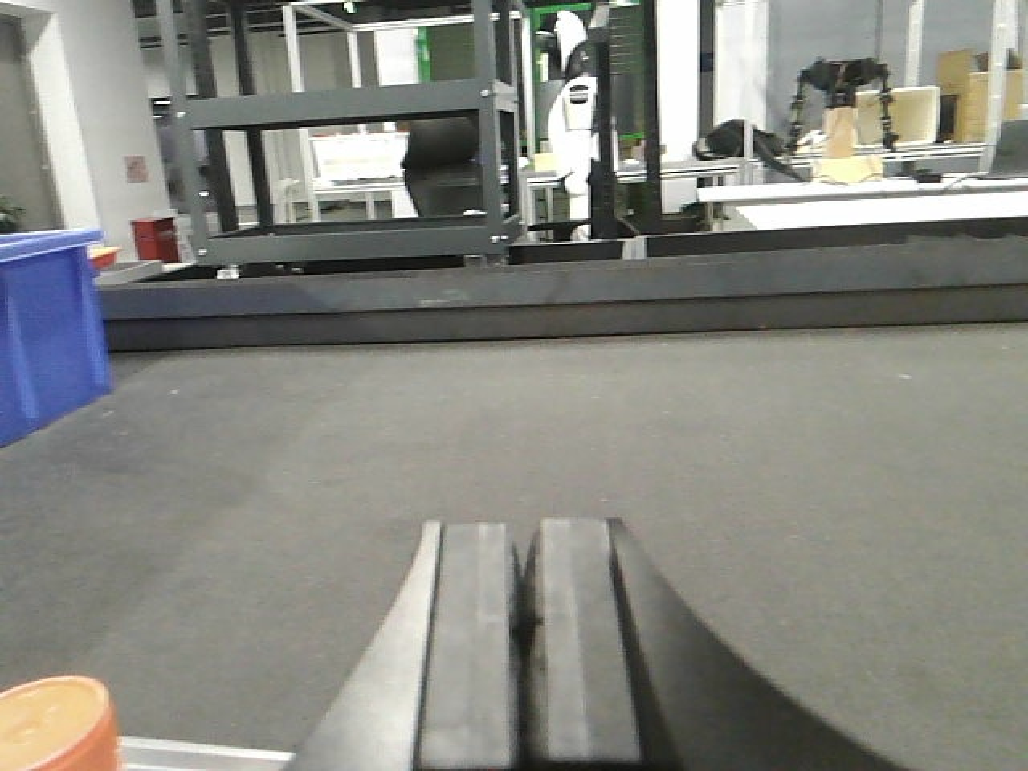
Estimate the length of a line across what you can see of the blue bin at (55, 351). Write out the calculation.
Physical size ≈ 17.7 cm
Edge pixels: (55, 232), (55, 418)
Size in pixels = 418 - 232 = 186 px
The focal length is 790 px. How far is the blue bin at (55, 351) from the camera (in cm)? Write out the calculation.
Distance from the camera = focal length * physical size / size in pixels = 790 * 17.7 / 186 = 75.2 cm
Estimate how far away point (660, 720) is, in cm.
7.3
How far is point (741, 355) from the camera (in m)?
0.793
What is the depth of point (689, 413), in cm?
65.7
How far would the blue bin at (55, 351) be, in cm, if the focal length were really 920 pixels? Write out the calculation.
Distance from the camera = focal length * physical size / size in pixels = 920 * 17.7 / 186 = 87.5 cm
